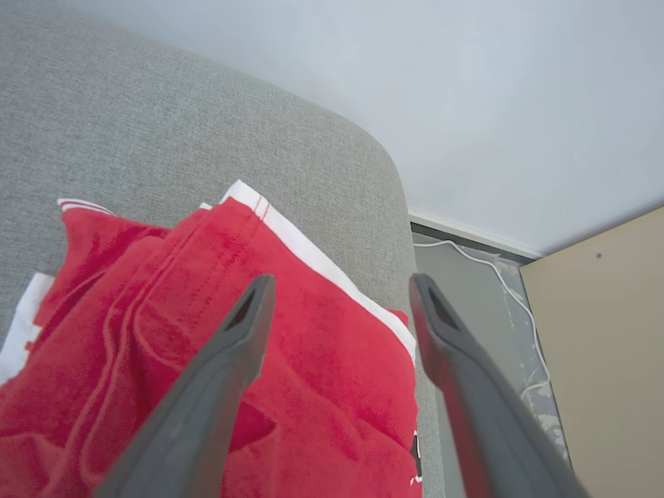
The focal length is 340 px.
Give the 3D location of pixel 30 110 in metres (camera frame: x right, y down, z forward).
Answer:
(-0.162, -0.074, 0.184)

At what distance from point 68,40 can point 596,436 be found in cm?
102.3

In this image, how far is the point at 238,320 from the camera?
0.09 metres

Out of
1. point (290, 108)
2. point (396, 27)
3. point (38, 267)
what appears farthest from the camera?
point (396, 27)

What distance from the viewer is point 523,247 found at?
84.5 cm

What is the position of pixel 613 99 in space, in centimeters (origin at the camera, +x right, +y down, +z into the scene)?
(39.4, -21.0, 44.1)

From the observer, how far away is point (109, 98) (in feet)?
0.69

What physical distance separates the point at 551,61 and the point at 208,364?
1.680 ft

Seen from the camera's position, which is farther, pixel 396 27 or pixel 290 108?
pixel 396 27

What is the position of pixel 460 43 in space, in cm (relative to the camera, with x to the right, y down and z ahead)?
(15.1, -24.1, 38.7)

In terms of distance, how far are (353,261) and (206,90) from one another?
0.555 feet

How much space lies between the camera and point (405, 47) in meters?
0.39

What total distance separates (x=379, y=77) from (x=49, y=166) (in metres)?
0.37

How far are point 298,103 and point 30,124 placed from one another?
20.1 centimetres

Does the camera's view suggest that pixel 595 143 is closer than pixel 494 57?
No

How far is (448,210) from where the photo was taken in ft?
2.31

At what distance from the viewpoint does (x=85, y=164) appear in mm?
185

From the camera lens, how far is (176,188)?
206 mm

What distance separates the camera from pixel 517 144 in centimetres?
52.4

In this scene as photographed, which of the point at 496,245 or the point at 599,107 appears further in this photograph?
the point at 496,245

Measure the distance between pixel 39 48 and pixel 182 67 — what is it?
0.09m

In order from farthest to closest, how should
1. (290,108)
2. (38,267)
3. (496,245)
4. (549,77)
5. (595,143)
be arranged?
(496,245) > (595,143) > (549,77) > (290,108) > (38,267)

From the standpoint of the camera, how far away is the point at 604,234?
0.73 metres
